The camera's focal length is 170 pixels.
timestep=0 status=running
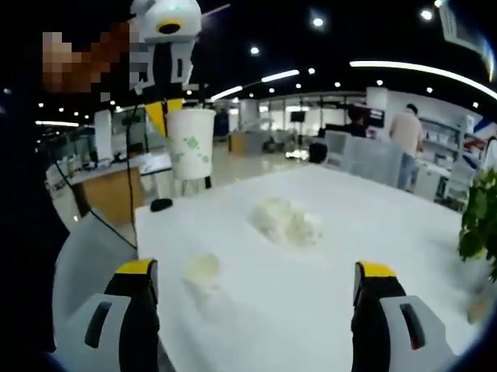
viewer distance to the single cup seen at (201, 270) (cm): 23.6
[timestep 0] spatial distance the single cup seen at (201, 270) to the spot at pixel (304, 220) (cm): 24.9
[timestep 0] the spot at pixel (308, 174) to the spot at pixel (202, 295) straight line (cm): 88.7
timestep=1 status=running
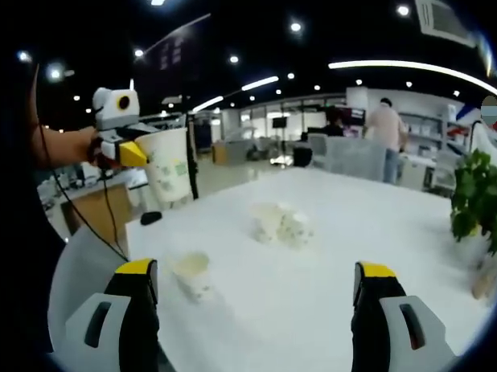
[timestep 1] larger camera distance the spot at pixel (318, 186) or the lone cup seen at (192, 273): spot at pixel (318, 186)
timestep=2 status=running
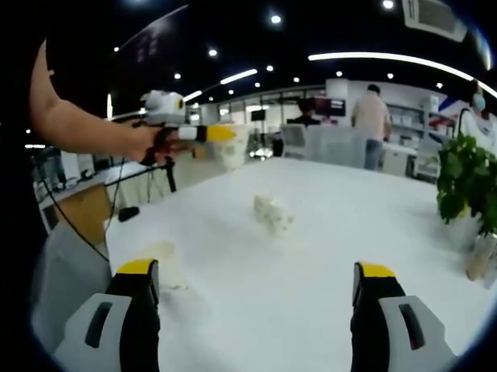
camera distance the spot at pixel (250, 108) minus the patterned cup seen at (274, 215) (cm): 542.0
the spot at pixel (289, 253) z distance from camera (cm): 32.8
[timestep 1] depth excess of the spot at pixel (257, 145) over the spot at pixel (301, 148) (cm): 162.4
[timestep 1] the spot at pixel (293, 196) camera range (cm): 72.3
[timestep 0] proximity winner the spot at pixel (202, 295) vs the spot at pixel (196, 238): spot at pixel (202, 295)
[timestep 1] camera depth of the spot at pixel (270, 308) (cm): 23.5
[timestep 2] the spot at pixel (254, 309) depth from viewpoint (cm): 20.9
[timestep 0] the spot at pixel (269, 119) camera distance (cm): 555.5
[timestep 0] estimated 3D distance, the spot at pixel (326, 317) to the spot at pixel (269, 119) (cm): 595.4
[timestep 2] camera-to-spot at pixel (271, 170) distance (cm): 94.8
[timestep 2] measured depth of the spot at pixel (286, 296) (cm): 22.9
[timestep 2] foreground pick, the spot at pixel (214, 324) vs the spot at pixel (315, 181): spot at pixel (214, 324)
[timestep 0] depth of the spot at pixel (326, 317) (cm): 20.2
